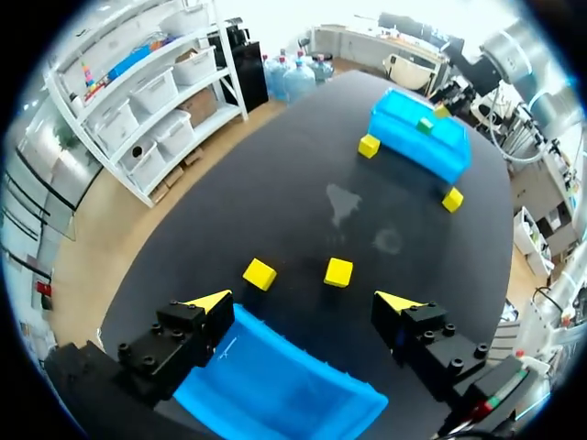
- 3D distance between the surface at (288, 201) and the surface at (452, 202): 0.30 metres.
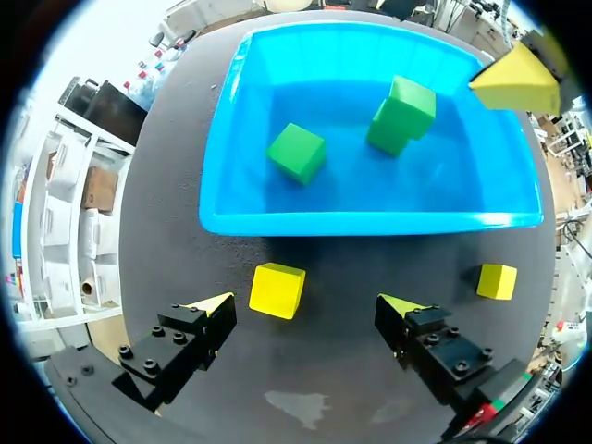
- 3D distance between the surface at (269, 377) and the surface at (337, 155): 0.20 metres.
